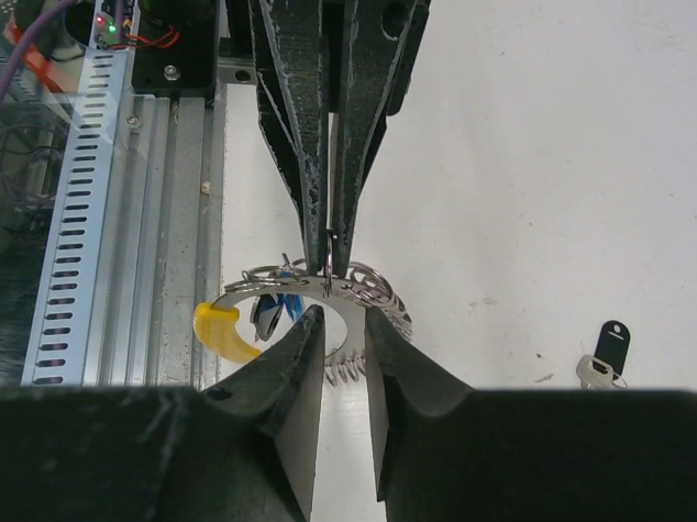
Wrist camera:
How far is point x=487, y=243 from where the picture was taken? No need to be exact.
35 cm
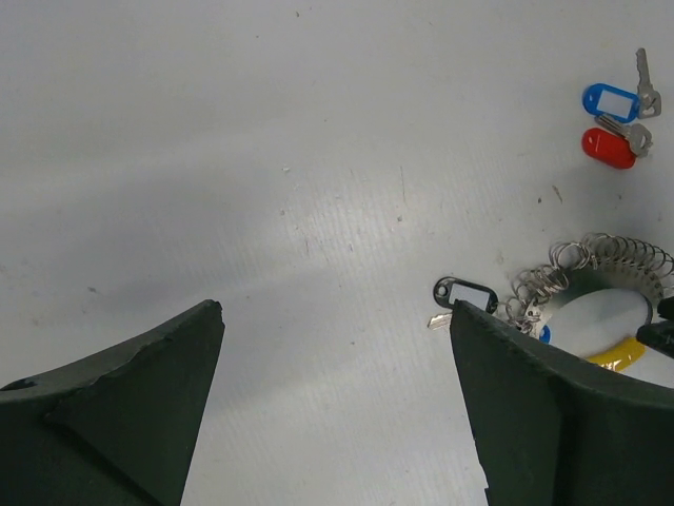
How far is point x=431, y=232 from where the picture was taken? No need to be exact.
28 cm
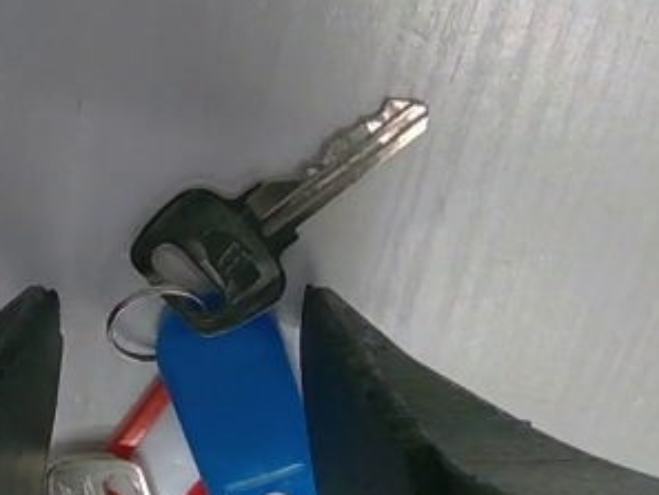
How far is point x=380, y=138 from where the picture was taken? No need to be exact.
14 cm
